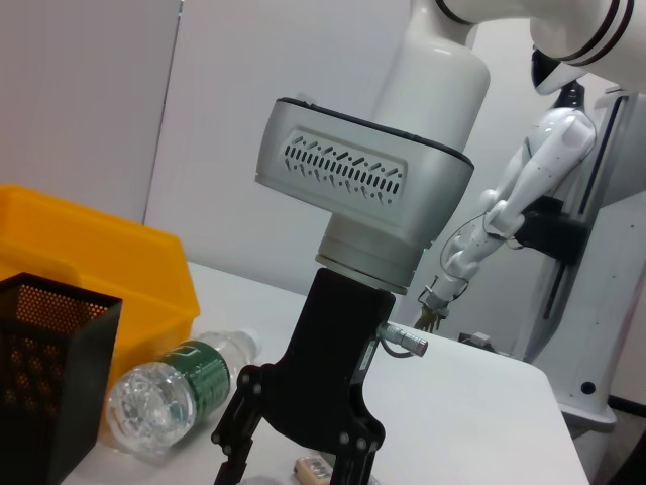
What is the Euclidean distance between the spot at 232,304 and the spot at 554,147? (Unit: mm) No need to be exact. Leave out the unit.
1408
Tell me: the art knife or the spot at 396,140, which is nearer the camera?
Not in frame.
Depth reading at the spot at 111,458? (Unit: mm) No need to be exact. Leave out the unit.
424
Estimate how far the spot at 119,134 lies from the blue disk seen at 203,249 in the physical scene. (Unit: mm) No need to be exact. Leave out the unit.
Can't see any blue disk.
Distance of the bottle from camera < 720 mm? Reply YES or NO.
YES.
